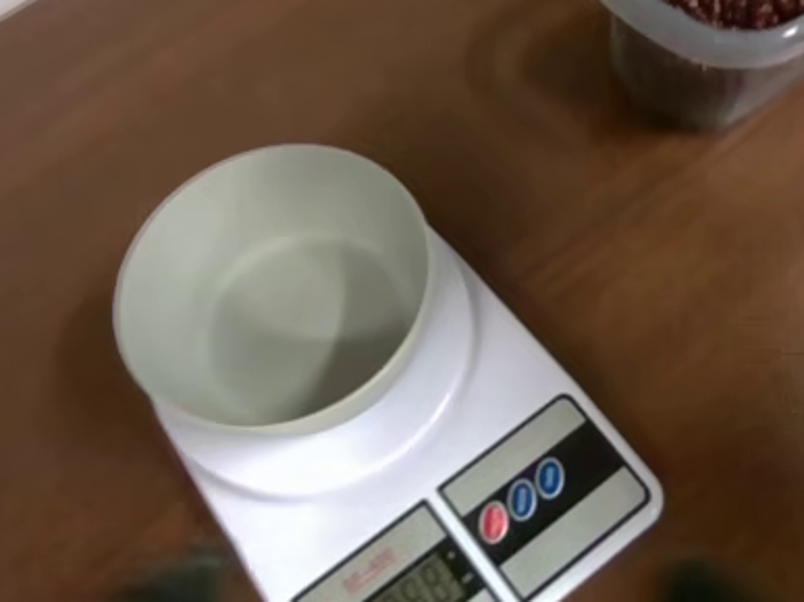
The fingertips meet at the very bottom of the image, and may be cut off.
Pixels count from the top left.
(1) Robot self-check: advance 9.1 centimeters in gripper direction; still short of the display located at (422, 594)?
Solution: yep
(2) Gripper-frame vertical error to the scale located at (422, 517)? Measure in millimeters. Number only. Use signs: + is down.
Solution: 108
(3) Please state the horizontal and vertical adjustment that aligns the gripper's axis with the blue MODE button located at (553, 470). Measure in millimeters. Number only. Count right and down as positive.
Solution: 43, 94
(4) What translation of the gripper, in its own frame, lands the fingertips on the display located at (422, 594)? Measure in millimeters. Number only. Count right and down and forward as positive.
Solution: -10, 129, 121
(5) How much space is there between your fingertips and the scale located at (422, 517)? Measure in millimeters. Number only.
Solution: 178
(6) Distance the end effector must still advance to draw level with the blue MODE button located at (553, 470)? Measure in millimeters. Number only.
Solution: 153
